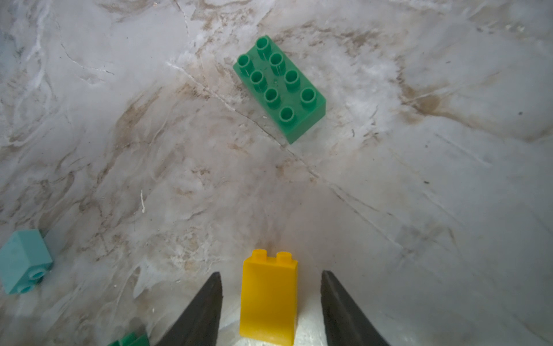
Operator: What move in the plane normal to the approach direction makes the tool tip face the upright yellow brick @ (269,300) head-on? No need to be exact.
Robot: Left by 0.00 m / down by 0.02 m
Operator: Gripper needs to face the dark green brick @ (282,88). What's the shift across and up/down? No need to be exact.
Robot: Right by 0.00 m / up by 0.08 m
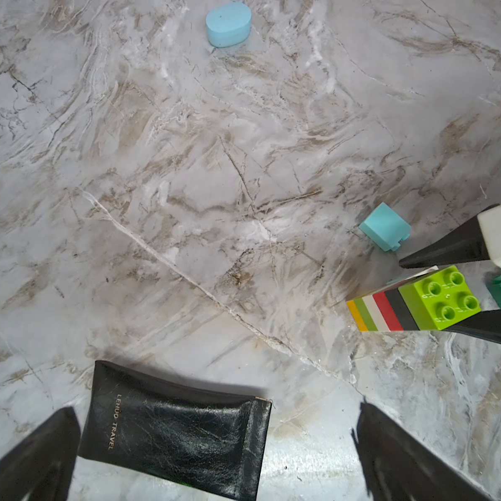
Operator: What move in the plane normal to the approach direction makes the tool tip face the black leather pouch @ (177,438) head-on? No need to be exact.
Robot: Left by 0.04 m / down by 0.17 m
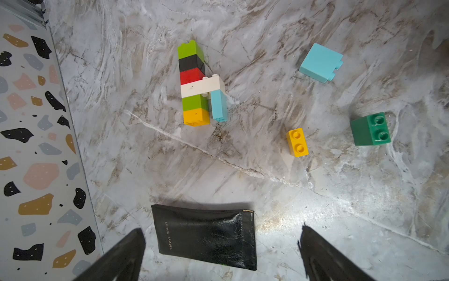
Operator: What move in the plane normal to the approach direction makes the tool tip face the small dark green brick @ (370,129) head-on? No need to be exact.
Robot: Right by 0.17 m / up by 0.02 m
